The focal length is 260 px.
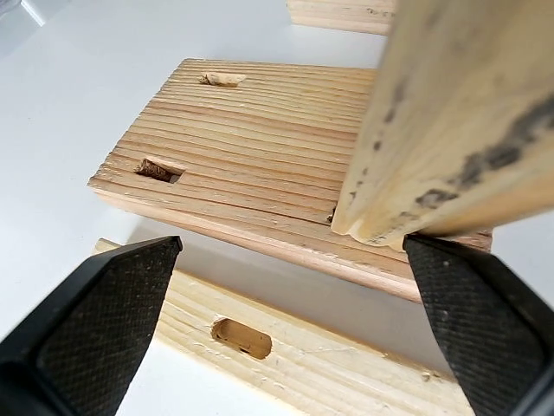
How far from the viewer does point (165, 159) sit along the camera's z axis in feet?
0.56

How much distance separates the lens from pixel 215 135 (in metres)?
0.17

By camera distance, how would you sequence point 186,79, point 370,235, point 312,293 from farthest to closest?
point 186,79 > point 312,293 > point 370,235

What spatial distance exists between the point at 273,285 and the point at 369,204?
0.274 ft

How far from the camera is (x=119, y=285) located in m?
0.07

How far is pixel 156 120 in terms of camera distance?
191 mm

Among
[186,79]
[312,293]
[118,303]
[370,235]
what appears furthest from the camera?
[186,79]

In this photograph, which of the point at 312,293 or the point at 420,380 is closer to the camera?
the point at 420,380

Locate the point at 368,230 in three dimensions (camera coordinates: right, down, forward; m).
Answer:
(0.033, 0.002, 0.103)

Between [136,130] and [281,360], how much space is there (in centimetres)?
18.1

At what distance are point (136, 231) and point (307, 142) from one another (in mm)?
134

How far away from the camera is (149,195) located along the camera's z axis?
0.16 meters

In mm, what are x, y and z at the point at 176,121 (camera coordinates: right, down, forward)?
(-77, -73, 186)

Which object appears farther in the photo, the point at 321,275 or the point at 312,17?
the point at 312,17

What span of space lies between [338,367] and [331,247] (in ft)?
0.17

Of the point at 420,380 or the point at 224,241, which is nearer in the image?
the point at 420,380

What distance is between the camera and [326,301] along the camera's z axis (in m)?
0.14

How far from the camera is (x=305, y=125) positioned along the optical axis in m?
0.16

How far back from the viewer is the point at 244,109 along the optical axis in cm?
18.0

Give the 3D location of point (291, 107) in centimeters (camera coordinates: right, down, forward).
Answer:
(0.5, -7.7, 17.3)

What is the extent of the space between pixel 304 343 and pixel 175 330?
67 millimetres

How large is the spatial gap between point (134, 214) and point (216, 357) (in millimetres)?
125

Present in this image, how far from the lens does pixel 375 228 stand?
9.8 cm
